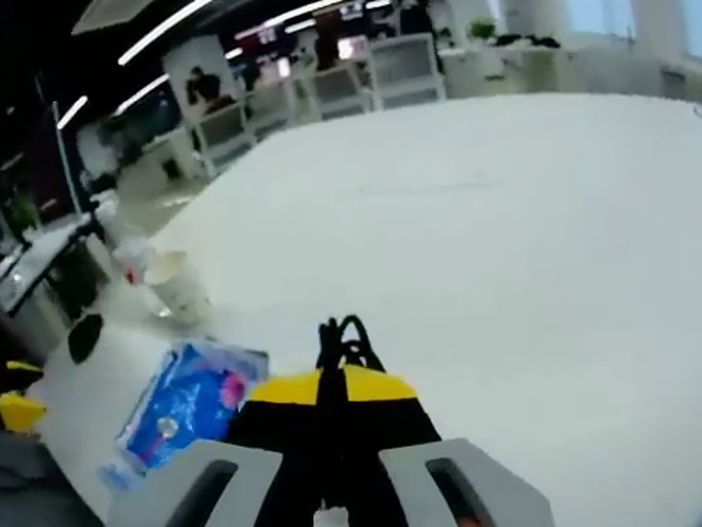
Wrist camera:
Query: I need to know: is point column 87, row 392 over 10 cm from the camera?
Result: Yes.
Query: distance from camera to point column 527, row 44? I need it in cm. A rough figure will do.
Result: Maybe 217 cm.
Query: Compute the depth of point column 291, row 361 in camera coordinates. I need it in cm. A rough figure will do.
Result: Depth: 28 cm.
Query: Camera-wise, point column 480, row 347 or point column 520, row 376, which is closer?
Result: That's point column 520, row 376.
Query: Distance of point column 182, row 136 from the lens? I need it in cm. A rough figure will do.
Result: Depth: 337 cm.
